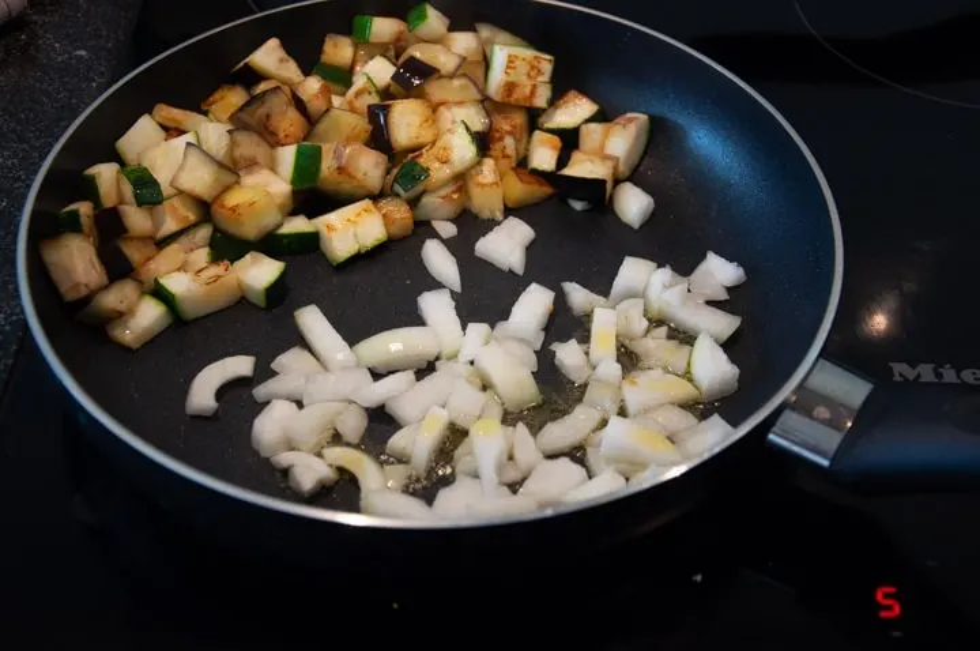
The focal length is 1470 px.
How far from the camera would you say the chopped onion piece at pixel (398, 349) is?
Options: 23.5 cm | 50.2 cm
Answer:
50.2 cm
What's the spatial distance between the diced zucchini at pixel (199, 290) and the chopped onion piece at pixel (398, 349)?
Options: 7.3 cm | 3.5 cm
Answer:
7.3 cm
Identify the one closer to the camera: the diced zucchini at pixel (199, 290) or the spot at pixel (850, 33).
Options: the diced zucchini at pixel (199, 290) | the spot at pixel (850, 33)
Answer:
the diced zucchini at pixel (199, 290)
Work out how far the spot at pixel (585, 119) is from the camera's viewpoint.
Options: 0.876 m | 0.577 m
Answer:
0.577 m
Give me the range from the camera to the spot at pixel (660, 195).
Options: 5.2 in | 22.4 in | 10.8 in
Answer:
22.4 in
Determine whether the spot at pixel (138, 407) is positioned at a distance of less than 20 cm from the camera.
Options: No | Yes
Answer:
No
